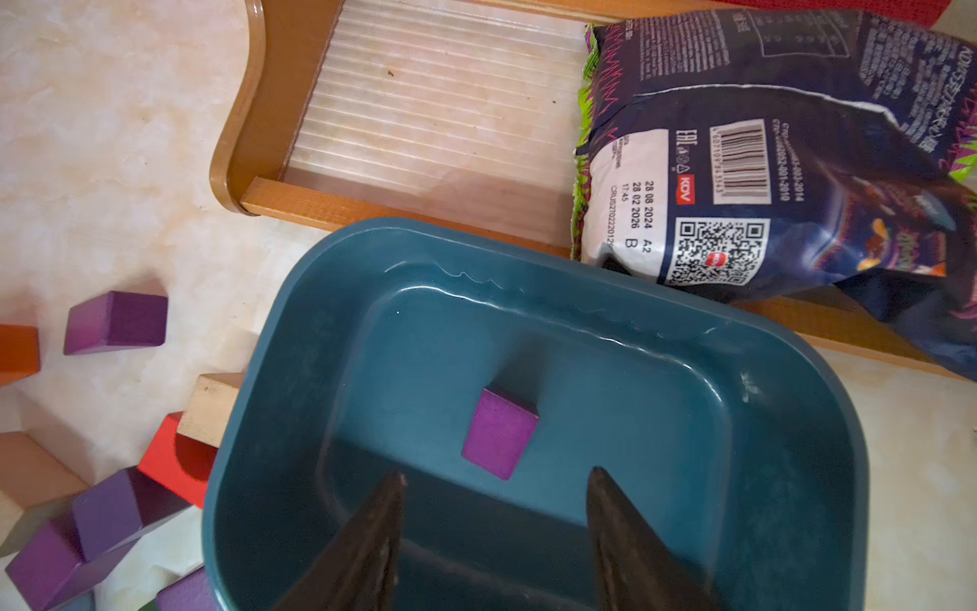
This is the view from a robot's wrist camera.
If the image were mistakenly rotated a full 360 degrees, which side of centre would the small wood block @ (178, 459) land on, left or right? Left.
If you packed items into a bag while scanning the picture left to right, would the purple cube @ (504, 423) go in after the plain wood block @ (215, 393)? Yes.
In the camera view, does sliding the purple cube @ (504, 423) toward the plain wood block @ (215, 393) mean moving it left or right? Left.
